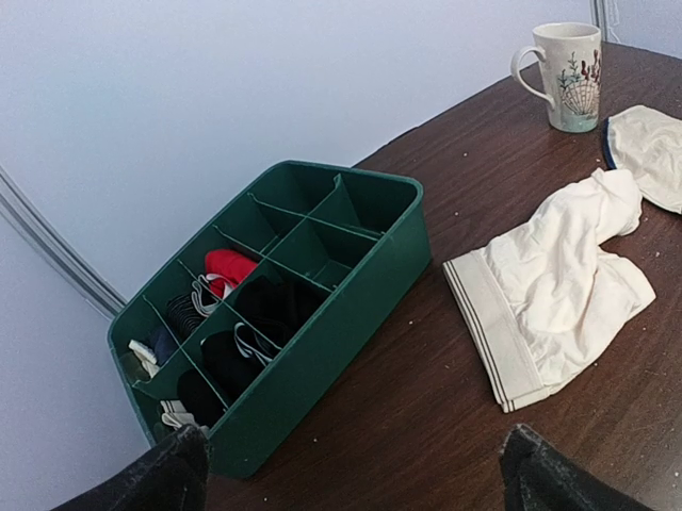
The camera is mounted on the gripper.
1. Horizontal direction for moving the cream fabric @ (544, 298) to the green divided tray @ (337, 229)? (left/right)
left
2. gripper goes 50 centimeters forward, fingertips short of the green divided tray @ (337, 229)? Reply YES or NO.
NO
